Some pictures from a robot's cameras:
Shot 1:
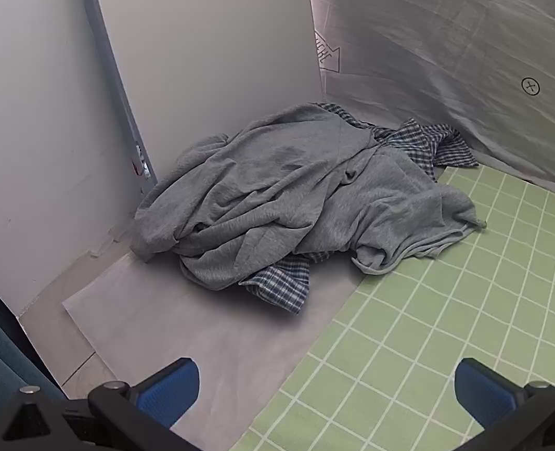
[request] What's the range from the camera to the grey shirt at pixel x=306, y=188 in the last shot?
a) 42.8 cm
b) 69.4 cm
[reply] a) 42.8 cm
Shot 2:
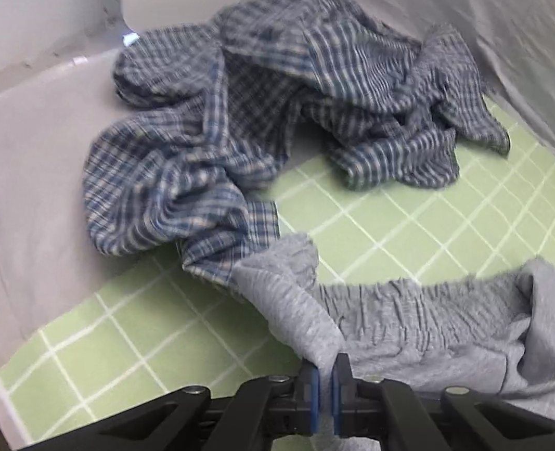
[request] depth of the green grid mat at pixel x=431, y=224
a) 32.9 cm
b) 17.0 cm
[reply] a) 32.9 cm
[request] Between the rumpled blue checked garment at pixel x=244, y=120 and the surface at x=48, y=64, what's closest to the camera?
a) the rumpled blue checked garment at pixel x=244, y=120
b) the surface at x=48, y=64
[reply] a) the rumpled blue checked garment at pixel x=244, y=120
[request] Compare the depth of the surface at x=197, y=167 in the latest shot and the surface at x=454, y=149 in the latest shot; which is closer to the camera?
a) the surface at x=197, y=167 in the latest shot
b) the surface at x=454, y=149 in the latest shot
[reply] a) the surface at x=197, y=167 in the latest shot
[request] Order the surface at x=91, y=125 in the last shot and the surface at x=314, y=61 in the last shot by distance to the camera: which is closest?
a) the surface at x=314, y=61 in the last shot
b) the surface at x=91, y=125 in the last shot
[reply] a) the surface at x=314, y=61 in the last shot
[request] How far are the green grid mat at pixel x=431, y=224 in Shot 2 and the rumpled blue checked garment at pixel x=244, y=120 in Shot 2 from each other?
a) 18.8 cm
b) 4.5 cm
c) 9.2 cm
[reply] a) 18.8 cm
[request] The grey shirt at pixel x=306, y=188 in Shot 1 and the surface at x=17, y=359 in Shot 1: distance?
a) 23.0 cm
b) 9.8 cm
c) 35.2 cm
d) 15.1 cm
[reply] c) 35.2 cm
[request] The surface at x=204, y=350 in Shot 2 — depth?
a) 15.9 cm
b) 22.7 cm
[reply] b) 22.7 cm
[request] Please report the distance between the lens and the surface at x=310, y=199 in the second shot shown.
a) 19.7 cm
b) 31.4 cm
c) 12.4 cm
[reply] b) 31.4 cm
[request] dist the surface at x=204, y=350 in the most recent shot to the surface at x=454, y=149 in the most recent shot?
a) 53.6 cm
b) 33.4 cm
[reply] b) 33.4 cm
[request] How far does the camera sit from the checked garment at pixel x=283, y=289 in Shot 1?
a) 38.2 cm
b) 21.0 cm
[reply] a) 38.2 cm
